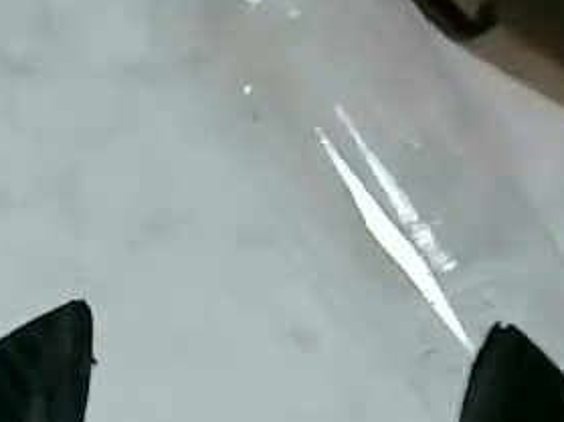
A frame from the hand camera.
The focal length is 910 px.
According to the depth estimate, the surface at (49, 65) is 18.7 cm from the camera.
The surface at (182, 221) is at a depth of 20.8 cm.
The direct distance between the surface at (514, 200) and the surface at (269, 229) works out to 5.6 cm.
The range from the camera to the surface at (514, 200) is 21.9 cm.
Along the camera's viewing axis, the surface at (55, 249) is 20.6 cm out.
